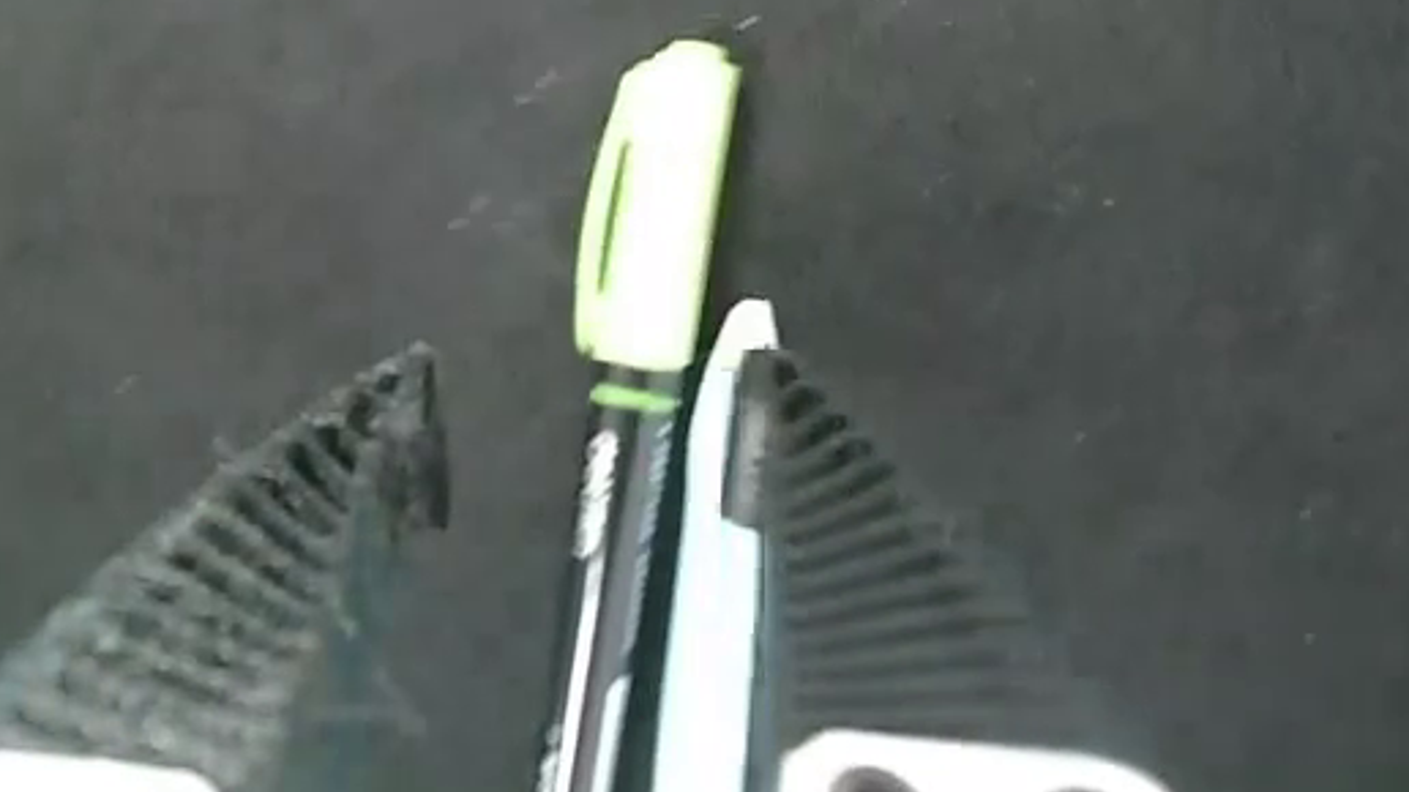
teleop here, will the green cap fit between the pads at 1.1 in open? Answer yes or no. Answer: yes
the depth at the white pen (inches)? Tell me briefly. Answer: Estimated at 6.5 in.
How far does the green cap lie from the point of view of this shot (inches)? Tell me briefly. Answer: 6.4 in or so.
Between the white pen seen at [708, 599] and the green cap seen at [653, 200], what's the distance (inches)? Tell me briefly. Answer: Around 2.1 in, point to point.
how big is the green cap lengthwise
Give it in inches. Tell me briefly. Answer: Around 1.7 in, longest side.
